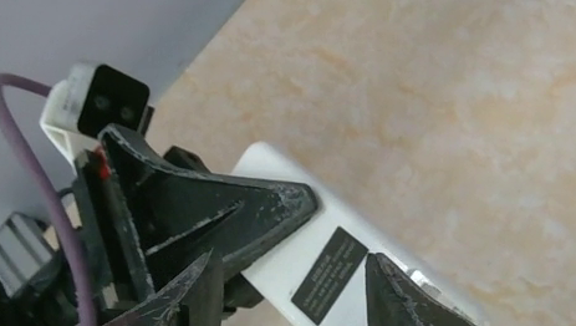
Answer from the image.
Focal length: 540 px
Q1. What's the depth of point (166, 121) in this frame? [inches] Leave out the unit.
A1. 25.8

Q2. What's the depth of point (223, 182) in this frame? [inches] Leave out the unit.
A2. 9.4

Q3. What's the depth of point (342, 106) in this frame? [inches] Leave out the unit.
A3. 22.9

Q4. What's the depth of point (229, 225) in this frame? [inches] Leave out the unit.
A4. 9.1

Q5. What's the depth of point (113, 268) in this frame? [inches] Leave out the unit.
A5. 9.4

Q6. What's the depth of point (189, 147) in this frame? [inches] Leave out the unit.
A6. 24.8

